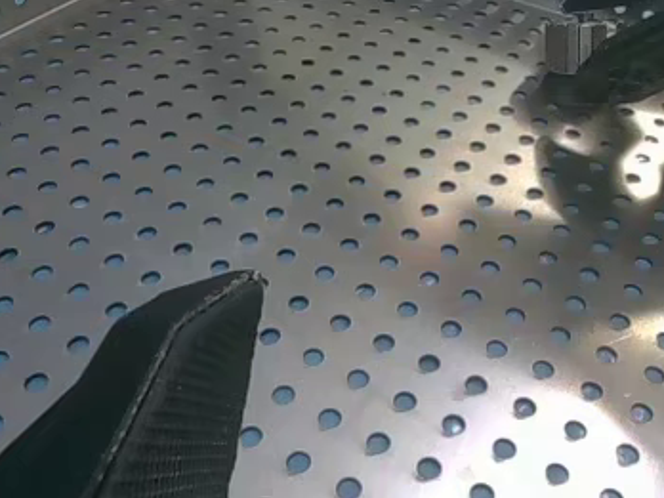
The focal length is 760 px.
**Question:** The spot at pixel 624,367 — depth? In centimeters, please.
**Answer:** Approx. 22.1cm

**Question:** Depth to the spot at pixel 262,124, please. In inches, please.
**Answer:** Approx. 12.3in

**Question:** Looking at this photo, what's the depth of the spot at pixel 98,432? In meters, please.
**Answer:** Approx. 0.068m

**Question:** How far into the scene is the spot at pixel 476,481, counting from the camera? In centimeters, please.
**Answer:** Approx. 19.7cm

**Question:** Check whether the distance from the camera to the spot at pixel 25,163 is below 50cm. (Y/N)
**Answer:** Y

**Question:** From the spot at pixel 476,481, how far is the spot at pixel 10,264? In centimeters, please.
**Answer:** Approx. 16.6cm

